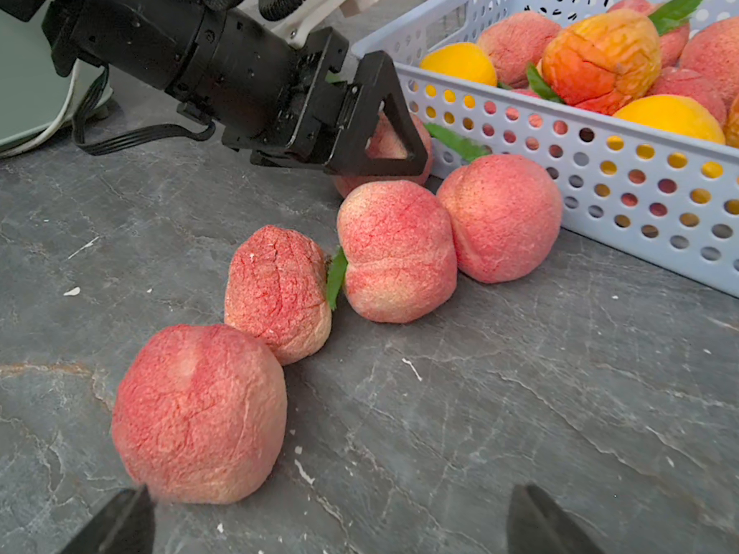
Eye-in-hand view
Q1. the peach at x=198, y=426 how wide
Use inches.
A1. About 2.7 in

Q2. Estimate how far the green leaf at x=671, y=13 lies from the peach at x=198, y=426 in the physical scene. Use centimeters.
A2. About 42.3 cm

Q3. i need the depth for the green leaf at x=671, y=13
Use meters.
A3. About 0.365 m

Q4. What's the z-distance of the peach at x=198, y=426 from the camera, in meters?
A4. About 0.184 m

